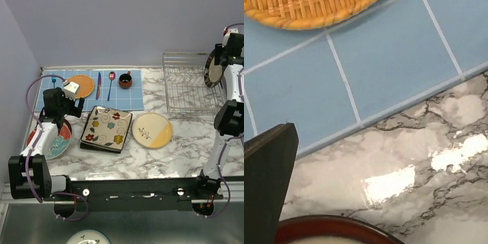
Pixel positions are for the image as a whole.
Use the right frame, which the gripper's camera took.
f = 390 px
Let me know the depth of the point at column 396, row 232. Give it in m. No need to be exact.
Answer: 0.29 m
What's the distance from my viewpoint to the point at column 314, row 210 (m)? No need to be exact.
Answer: 0.31 m
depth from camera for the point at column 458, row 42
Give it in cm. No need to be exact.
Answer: 28 cm
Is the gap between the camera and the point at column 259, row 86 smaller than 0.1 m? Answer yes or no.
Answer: no
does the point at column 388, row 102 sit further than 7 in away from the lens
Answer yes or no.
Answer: yes
